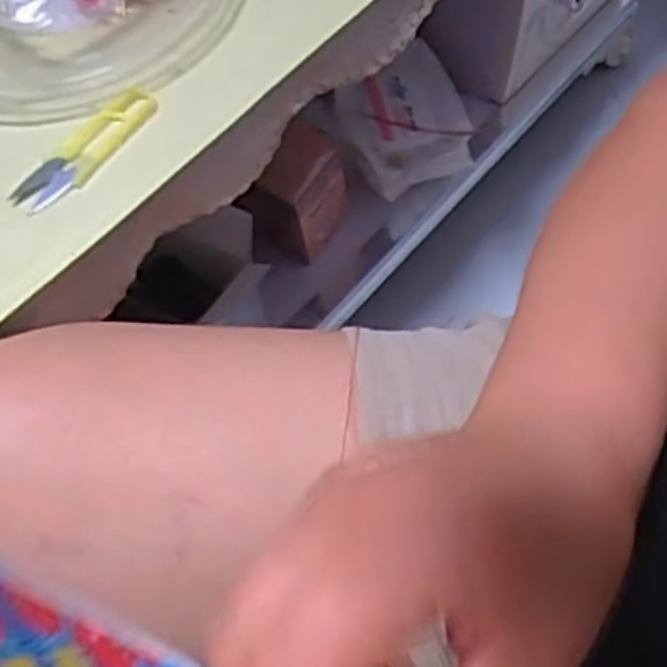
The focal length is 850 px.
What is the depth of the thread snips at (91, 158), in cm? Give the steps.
Edge pixels: (26, 209), (150, 93)
Actual span ≈ 9.3 cm
Span in the image = √((150 − 26)² + (209 − 93)²) = 170 px
Depth = focal length × actual span ÷ span in the image = 850 × 9.3 ÷ 170 = 46.5 cm
